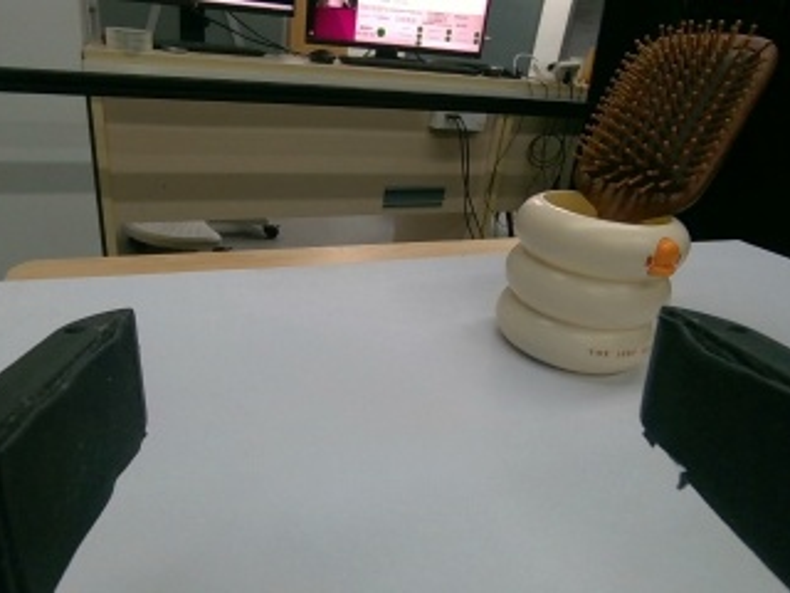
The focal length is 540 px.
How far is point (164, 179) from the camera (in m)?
1.404
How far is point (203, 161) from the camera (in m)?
1.418
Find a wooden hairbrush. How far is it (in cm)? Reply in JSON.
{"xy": [687, 85], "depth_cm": 32.8}
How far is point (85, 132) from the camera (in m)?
1.269
